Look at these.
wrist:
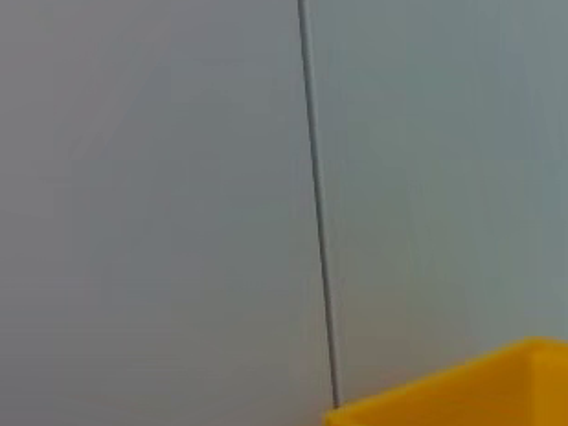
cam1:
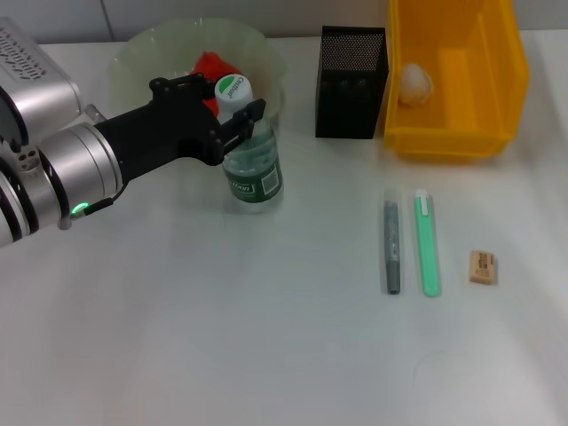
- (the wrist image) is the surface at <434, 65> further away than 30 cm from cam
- Yes
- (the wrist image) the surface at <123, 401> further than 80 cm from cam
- No
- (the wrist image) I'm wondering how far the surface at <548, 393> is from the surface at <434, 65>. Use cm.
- 17.2 cm
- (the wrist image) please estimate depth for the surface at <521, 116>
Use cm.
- 59.8 cm
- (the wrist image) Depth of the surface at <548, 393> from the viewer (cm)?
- 54.4 cm
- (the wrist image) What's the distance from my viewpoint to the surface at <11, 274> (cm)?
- 39.7 cm
